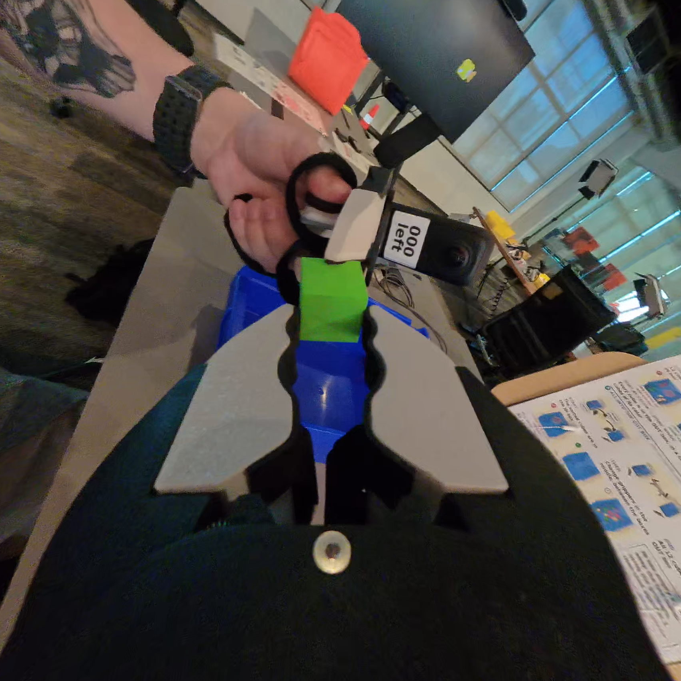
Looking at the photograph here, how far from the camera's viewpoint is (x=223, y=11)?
3447mm

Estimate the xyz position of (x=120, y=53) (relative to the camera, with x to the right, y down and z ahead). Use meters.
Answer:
(-0.148, -0.193, 0.204)

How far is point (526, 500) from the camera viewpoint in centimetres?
6.3

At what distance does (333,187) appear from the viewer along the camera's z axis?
17.3 cm

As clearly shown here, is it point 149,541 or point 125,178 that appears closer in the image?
point 149,541

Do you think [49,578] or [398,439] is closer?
[49,578]

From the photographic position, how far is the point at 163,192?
1499 mm

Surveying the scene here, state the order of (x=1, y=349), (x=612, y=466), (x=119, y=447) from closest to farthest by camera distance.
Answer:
1. (x=119, y=447)
2. (x=612, y=466)
3. (x=1, y=349)

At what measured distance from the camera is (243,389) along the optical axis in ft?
0.279

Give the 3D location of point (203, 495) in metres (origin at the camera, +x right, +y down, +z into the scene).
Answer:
(-0.026, 0.029, 0.062)

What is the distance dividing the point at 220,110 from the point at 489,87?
13.330ft

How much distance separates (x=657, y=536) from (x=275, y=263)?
52.2cm

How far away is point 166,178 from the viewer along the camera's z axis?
5.126 ft

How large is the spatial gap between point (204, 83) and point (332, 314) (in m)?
0.210

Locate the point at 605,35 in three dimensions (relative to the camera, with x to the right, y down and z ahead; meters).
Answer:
(3.438, -3.993, 4.159)

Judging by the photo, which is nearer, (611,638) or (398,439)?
(611,638)

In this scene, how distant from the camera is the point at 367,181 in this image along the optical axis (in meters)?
0.179

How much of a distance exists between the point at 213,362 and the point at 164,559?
0.176 ft

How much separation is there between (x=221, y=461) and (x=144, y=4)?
218.2cm

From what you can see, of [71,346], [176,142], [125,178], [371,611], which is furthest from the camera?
[125,178]

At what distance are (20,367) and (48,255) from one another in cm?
40.7

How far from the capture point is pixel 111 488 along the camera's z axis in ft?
0.202

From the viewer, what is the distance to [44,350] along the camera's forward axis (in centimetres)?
87.8
